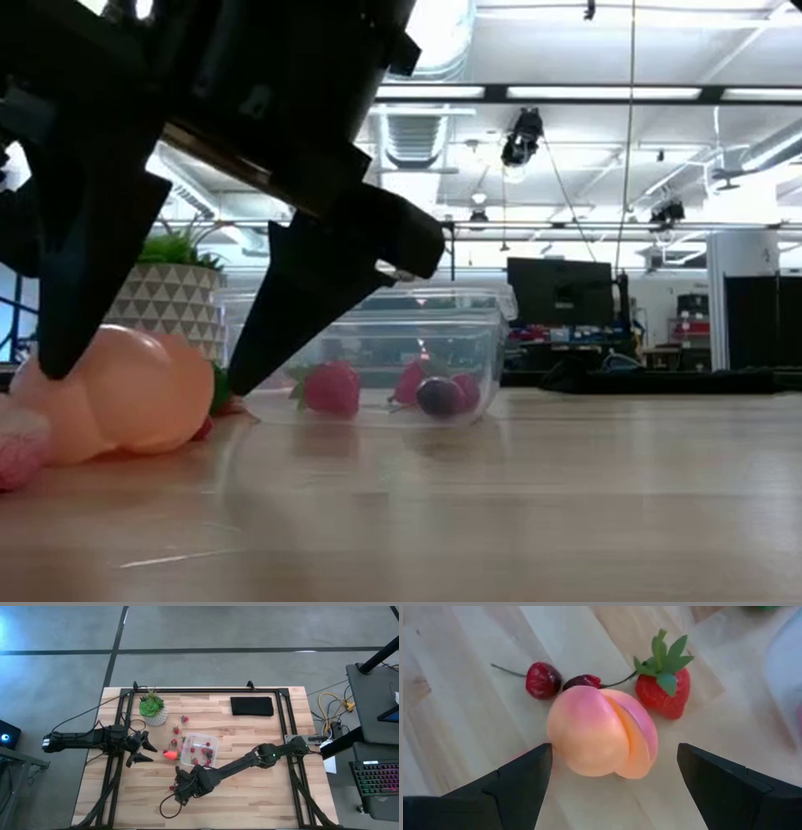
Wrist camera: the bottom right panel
Lateral offset, tool tip to the pink-orange peach seen at (603,733)? Answer: Left: 0.01 m
Is the strawberry seen at (665,687) right of the gripper or left of it? Answer: Right
